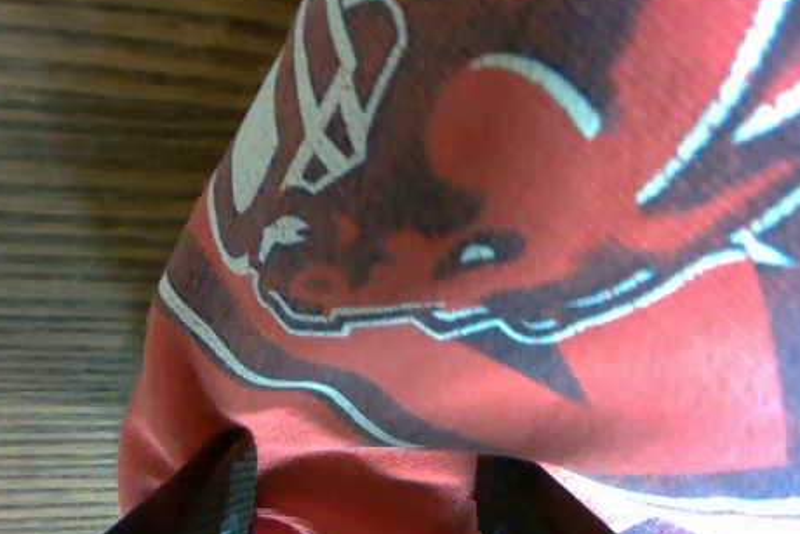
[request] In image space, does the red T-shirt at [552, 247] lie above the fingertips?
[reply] Yes
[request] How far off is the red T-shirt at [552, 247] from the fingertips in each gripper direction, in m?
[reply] Right by 0.024 m, up by 0.042 m, back by 0.005 m
